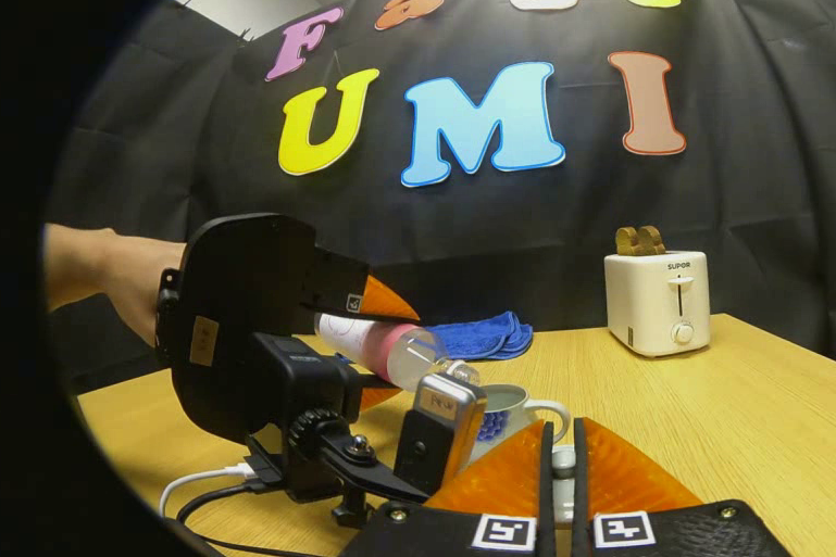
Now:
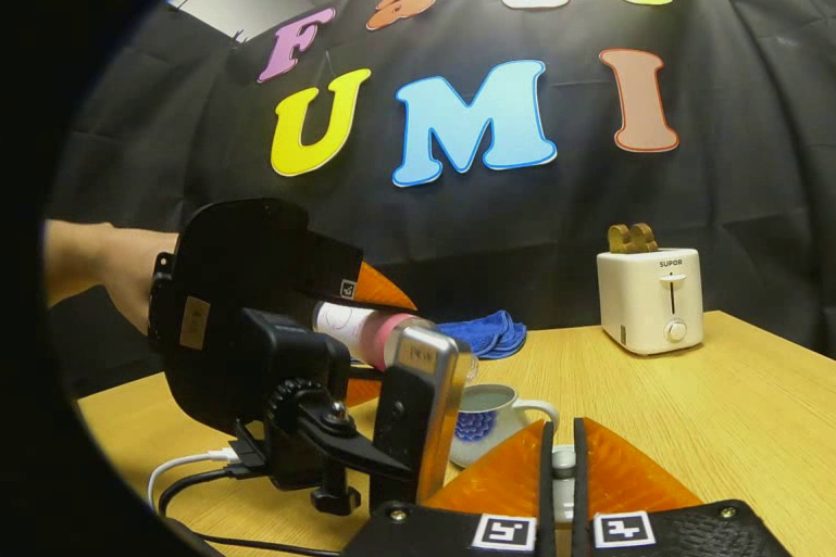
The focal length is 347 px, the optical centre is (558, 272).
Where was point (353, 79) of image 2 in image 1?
[362, 79]
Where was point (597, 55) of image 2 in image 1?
[605, 58]
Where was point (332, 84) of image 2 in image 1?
[340, 83]
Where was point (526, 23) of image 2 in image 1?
[535, 24]
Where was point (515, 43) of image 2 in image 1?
[524, 45]
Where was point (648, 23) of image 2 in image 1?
[656, 26]
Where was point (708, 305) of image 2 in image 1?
[715, 308]
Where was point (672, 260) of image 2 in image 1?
[680, 262]
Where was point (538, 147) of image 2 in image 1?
[547, 148]
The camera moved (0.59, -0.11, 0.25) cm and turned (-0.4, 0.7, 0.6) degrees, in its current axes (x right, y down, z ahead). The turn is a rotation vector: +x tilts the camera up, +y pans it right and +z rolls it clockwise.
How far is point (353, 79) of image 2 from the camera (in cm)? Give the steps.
In image 1: (362, 79)
Lens distortion: too large to triangulate
Depth ≈ 68.4 cm
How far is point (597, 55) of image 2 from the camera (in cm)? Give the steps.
In image 1: (605, 58)
Lens distortion: too large to triangulate
Depth ≈ 70.1 cm
